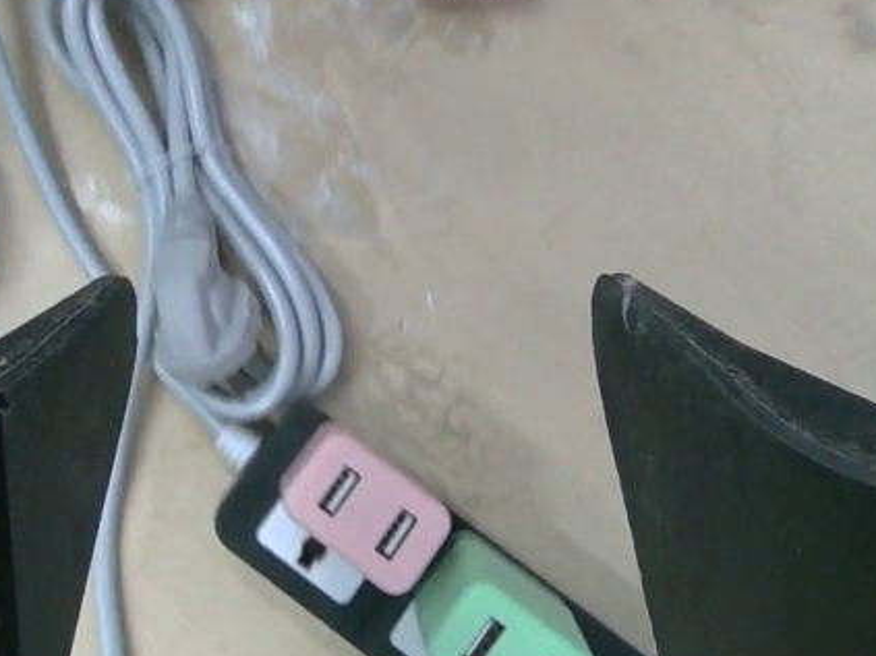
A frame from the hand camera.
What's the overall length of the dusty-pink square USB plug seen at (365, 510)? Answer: 4.3 centimeters
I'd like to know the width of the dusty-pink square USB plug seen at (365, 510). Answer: 2.6 centimeters
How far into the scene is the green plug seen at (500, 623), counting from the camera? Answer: 22.2 centimeters
